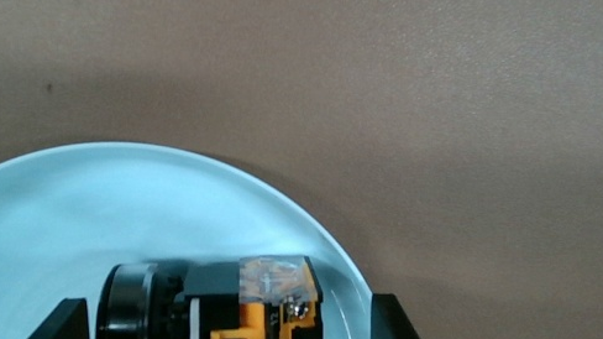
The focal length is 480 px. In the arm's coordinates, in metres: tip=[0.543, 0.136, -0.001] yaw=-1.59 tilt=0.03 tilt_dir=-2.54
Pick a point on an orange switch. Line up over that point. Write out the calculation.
Orange switch: pixel (216, 323)
Going straight down, the gripper lands at: (233, 305)
Offset right in the picture ≈ -0.003 m
Offset up in the picture ≈ 0.009 m (measured in the arm's xy plane; from this camera angle, the point appears below the landing spot)
Picture right, in the arm's axes = (cos(yaw), sin(yaw)) = (cos(-1.59), sin(-1.59)) = (-0.019, -1.000)
Picture up, in the arm's axes = (-sin(yaw), cos(yaw)) = (1.000, -0.019)
Move = offset right · picture right + offset up · picture up = -0.003 · (-0.019, -1.000) + 0.009 · (1.000, -0.019) = (0.009, 0.003) m
Goal = tip + move = (0.543, 0.136) + (0.009, 0.003) = (0.552, 0.139) m
Distance to move = √(0.009² + 0.003²) = 0.009 m
Lined up already (within 0.02 m)? 0.009 < 0.02, so yes
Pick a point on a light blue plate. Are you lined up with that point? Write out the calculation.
Light blue plate: pixel (14, 231)
Going straight down, the gripper lands at: (233, 305)
Offset right in the picture ≈ -0.075 m
Offset up in the picture ≈ 0.027 m
Picture right, in the arm's axes = (cos(yaw), sin(yaw)) = (cos(-1.59), sin(-1.59)) = (-0.019, -1.000)
Picture up, in the arm's axes = (-sin(yaw), cos(yaw)) = (1.000, -0.019)
Move = offset right · picture right + offset up · picture up = -0.075 · (-0.019, -1.000) + 0.027 · (1.000, -0.019) = (0.028, 0.074) m
Goal = tip + move = (0.543, 0.136) + (0.028, 0.074) = (0.571, 0.210) m
Distance to move = √(0.028² + 0.074²) = 0.079 m
Lined up (within 0.02 m)? 0.079 ≥ 0.02, so no
